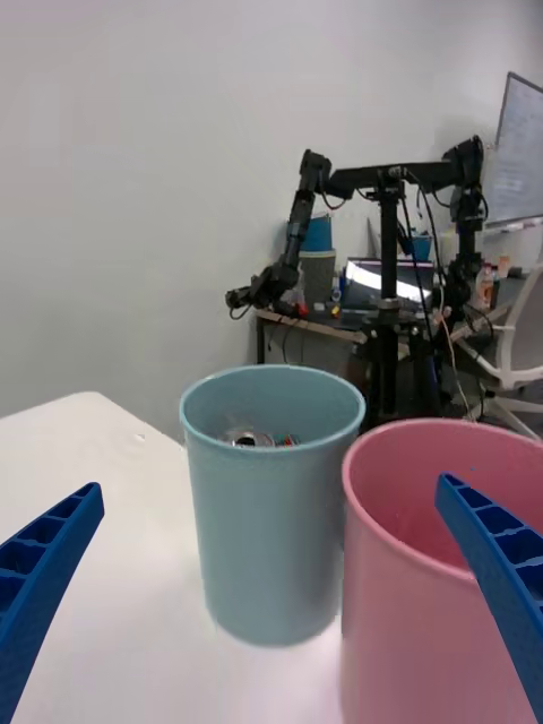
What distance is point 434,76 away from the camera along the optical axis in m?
2.647

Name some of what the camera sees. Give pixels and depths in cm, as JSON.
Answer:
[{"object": "pink bin", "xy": [417, 598], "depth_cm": 23.8}, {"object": "light blue bin", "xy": [272, 532], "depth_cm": 35.5}]

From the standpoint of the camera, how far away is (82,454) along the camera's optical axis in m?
0.719

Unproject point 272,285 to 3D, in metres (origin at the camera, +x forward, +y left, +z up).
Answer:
(0.863, -0.009, 0.155)

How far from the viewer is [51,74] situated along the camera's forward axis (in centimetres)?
121.0

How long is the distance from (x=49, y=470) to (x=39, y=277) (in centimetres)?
84.2

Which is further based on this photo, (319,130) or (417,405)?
(319,130)

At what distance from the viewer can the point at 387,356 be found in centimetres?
91.5

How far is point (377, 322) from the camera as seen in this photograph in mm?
884

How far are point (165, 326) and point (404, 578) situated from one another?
1.540 m

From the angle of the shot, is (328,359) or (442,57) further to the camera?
(442,57)

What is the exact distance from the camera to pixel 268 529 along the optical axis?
354 mm

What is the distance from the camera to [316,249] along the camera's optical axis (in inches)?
76.16

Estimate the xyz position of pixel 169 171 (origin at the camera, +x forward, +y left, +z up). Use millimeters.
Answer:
(1540, 344, 678)

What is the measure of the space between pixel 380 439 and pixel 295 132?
6.304 feet

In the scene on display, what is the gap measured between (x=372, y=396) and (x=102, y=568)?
64.4cm

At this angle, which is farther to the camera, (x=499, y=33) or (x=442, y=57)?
(x=499, y=33)

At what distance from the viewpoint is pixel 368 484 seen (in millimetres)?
346
